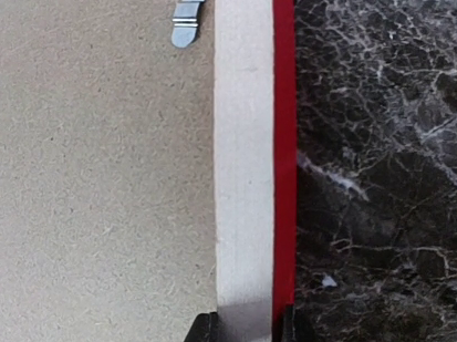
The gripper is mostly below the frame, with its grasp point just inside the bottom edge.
Q: in the tool frame, how should the end effector translate to align with the small metal turn clip located at (186, 16)? left 1 in; up 3 in
Along the direction of approach, how far does the small metal turn clip located at (186, 16) lie ahead of the tips? 2 in
